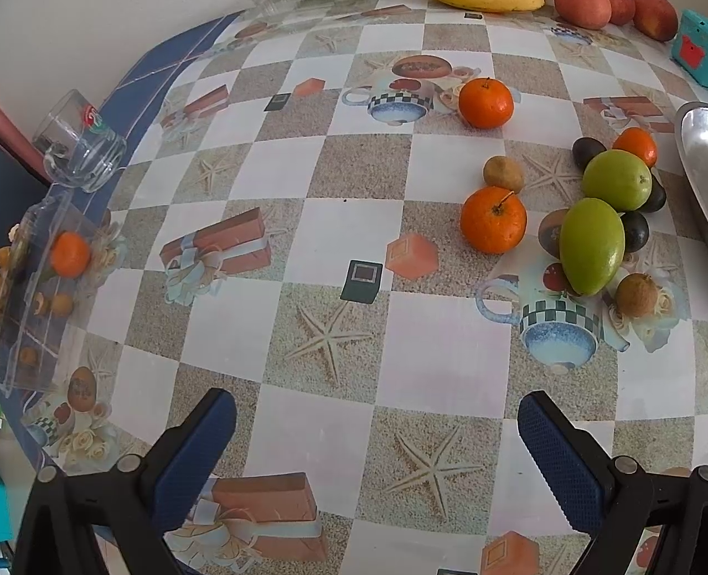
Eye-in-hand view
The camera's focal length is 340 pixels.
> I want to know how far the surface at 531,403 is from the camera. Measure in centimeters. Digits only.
9.3
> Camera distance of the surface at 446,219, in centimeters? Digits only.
19.7
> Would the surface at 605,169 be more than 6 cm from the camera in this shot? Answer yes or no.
yes
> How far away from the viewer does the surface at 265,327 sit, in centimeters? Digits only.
19.7
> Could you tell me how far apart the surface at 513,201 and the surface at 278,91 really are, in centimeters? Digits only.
24.7
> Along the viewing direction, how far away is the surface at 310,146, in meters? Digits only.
0.244
